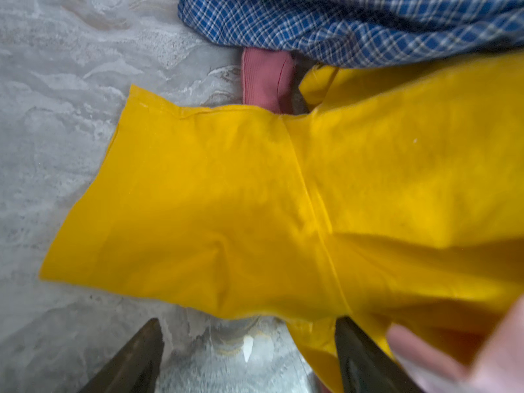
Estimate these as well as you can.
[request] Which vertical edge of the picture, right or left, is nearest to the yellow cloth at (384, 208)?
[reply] Right.
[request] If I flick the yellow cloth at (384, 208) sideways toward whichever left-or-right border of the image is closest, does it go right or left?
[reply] Right.
